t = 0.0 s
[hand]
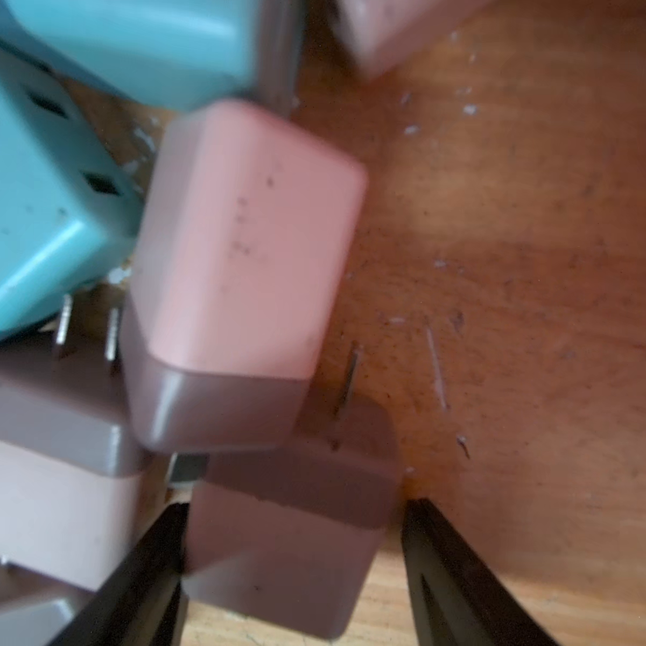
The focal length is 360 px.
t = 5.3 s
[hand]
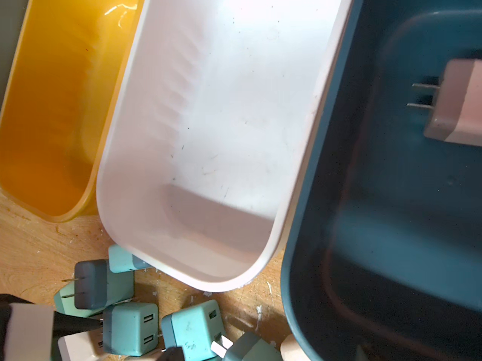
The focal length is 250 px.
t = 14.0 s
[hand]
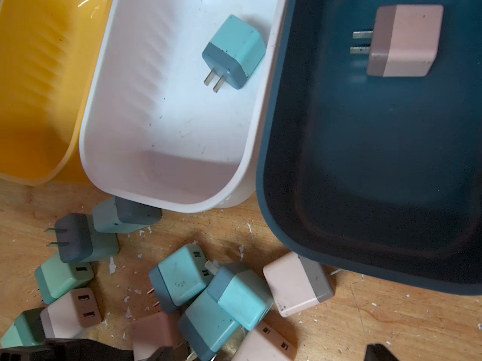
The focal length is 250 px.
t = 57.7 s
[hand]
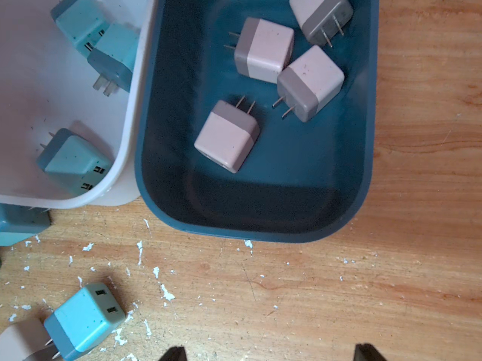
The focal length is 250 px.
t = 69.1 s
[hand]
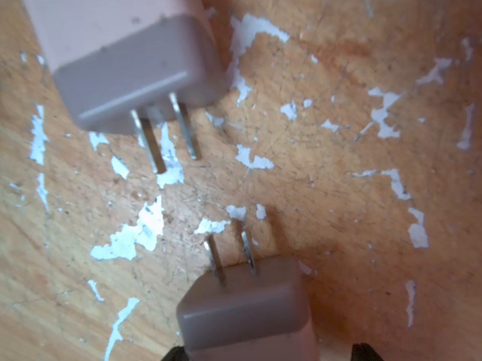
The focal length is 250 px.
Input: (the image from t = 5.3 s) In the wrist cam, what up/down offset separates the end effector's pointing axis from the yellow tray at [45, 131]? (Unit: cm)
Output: Up 3.6 cm.
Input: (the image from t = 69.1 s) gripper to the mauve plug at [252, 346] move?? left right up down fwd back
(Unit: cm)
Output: Left 0.6 cm, up 1.9 cm, back 0.9 cm.
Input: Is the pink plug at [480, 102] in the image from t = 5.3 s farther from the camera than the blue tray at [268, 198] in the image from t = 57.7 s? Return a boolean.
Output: False
